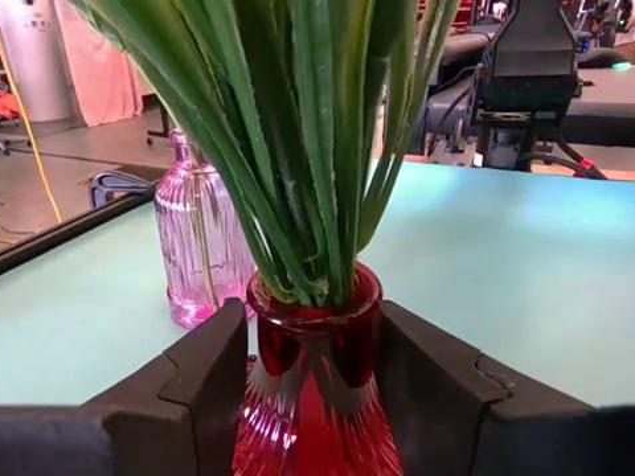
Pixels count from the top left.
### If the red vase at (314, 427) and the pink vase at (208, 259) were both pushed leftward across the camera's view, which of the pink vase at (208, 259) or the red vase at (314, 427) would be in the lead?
The pink vase.

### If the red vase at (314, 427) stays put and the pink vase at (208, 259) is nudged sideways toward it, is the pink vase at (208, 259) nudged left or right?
Right.

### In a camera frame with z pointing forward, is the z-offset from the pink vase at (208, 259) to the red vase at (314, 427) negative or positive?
Negative.

